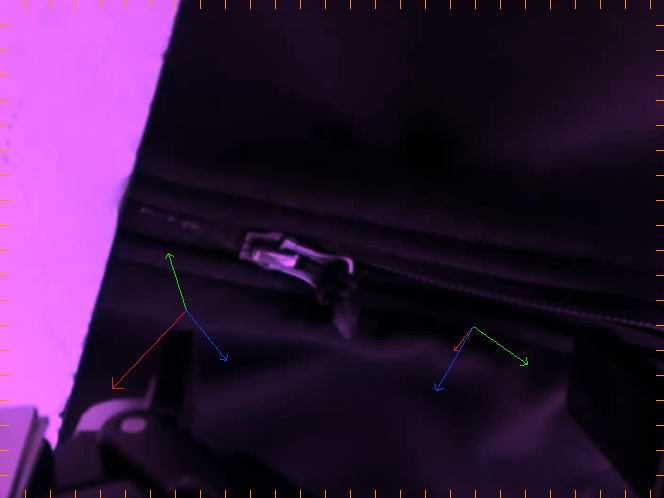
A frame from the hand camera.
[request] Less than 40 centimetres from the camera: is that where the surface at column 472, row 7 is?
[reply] Yes.
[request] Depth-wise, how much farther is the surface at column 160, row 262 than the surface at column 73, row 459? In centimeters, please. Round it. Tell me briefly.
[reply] Something like 6 centimetres.
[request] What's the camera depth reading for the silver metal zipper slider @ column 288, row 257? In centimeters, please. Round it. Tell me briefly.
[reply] 17 centimetres from the camera.
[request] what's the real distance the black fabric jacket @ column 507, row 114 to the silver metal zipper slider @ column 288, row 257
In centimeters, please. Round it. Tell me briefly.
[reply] Just about 6 centimetres.
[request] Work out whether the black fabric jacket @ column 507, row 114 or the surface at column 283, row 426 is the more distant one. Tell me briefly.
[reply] It would be the surface at column 283, row 426.
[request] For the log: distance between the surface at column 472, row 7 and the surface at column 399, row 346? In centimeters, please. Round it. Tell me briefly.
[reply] It comes to 8 centimetres.
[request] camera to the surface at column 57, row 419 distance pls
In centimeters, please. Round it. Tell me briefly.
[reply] Approximately 17 centimetres.
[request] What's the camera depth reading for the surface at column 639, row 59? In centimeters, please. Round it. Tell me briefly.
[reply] It's 16 centimetres away.
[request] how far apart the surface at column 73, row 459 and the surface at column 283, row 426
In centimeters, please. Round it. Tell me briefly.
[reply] Best guess: 9 centimetres.
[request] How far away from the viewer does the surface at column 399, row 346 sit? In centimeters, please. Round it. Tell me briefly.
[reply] 19 centimetres.
